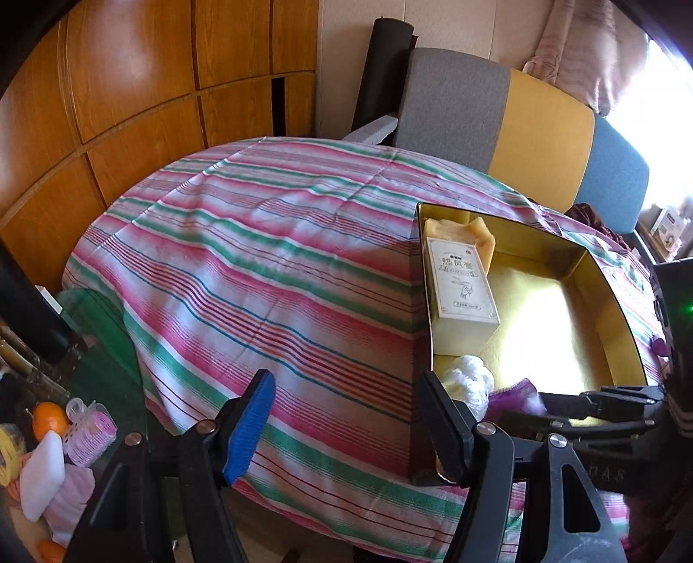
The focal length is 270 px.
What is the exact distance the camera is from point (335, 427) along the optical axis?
0.176m

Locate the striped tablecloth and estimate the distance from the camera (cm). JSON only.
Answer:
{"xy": [260, 260], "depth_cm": 28.2}

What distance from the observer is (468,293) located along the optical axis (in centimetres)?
18.9

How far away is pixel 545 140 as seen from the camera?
2.024 ft

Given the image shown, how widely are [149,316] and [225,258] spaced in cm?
10.9

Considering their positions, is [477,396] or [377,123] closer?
[477,396]

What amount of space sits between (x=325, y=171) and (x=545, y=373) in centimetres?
44.0

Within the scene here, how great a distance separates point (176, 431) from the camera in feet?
0.539

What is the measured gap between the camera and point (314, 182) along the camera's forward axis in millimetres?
398

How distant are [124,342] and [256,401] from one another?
0.753 ft

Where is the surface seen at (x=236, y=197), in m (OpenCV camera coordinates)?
(-0.168, -0.164, 0.367)

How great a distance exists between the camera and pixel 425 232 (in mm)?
254

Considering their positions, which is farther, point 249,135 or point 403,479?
point 249,135

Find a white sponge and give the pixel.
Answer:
(41, 472)

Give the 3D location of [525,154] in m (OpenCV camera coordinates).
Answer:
(0.653, -0.538, 0.687)

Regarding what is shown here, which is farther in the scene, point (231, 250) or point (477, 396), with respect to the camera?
point (231, 250)

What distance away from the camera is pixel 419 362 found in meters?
0.188

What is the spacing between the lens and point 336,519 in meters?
0.137

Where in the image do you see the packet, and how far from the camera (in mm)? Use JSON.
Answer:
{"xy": [516, 396], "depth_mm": 150}

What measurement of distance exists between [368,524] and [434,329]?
14.9cm
